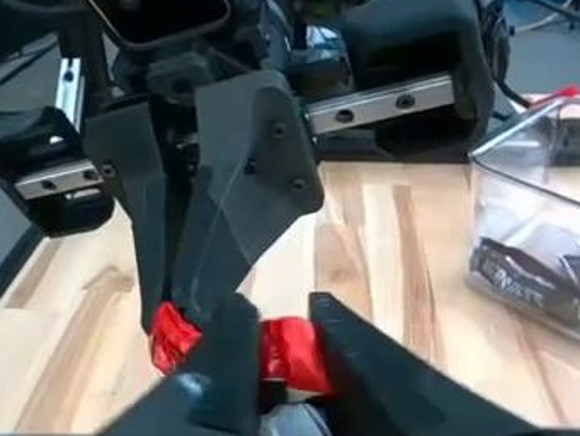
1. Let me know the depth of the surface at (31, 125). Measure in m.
The surface at (31, 125) sits about 0.208 m away.
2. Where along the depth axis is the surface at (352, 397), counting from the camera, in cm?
Its depth is about 8.1 cm.
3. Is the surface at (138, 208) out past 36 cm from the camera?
no
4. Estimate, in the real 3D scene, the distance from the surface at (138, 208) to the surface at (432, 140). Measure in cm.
Somewhere around 10.7 cm.
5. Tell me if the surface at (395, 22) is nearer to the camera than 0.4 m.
yes
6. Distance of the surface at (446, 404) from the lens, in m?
The camera is 0.068 m from the surface at (446, 404).
